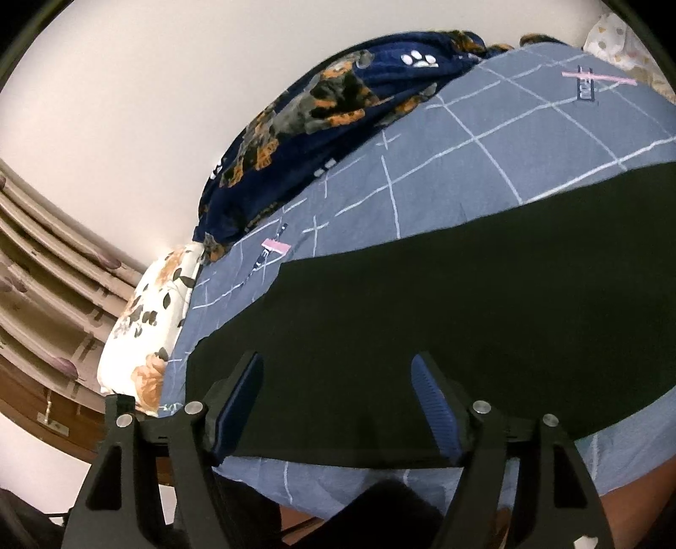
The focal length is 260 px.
How far would I have to move to get from the point at x=377, y=477 to the navy blanket at x=321, y=110 in a straight line? Use a full sentence. Measured point to point, the point at x=377, y=477 and the navy blanket at x=321, y=110 are 50.0 centimetres apart.
Distance to the navy blanket at x=321, y=110 exceeds distance to the point at x=426, y=219 by how much? Use a full sentence. The camera's distance to the navy blanket at x=321, y=110 is greater than its distance to the point at x=426, y=219 by 13.6 centimetres.
Tell me the distance between the camera and the point at x=294, y=358. Use a full sentence. The point at x=294, y=358 is at a depth of 24.4 centimetres.
I want to know how far the point at x=377, y=477 is from the camera. Use a full sentence. The point at x=377, y=477 lies at roughly 14.6 centimetres from the camera.
So how far away from us is the point at x=228, y=215 in this picture? Use a full sentence. The point at x=228, y=215 appears at a camera distance of 55.5 centimetres.
Quick one: the point at x=484, y=278 nearer the lens than the point at x=270, y=139? (yes/no) Yes
